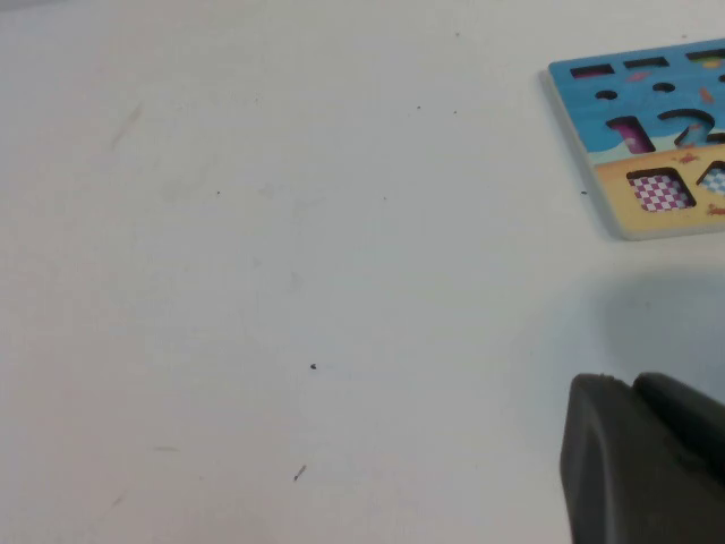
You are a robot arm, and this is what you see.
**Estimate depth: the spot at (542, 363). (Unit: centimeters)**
Roughly 26.1cm from the viewpoint.

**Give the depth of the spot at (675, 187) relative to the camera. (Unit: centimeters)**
I'd estimate 32.0cm.

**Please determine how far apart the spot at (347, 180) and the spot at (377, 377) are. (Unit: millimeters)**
The distance is about 138mm.

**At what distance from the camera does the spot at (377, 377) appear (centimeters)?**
I'd say 26.7cm.

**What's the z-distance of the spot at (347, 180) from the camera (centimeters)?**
36.9cm or so.

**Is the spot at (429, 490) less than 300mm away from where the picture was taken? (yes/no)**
yes

